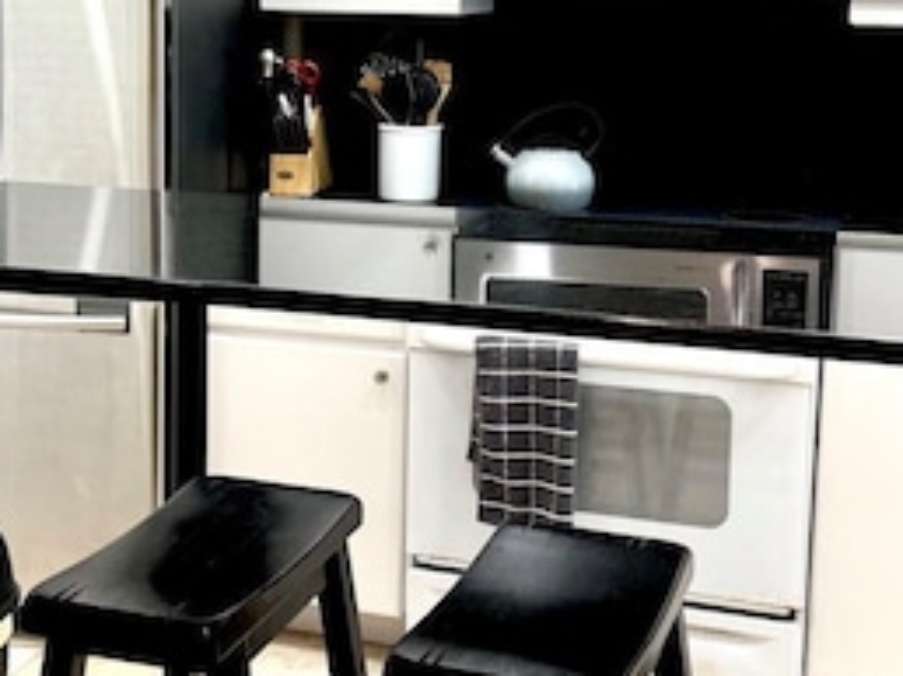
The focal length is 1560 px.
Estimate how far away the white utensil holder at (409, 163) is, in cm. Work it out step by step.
Endpoints: (409, 125), (409, 204)
Real size ≈ 17.5 cm
Size in the image = 204 − 125 = 79 px
Distance = focal length × real size / size in the image = 1560 × 17.5 / 79 = 345.6 cm
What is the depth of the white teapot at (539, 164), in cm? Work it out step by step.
Endpoints: (488, 146), (601, 145)
Real size ≈ 24.0 cm
Size in the image = √((601 − 488)² + (146 − 145)²) = 113 px
Distance = focal length × real size / size in the image = 1560 × 24.0 / 113 = 331.3 cm
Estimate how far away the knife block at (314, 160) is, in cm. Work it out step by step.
Endpoints: (313, 106), (313, 197)
Real size ≈ 20.0 cm
Size in the image = 197 − 106 = 91 px
Distance = focal length × real size / size in the image = 1560 × 20.0 / 91 = 342.9 cm
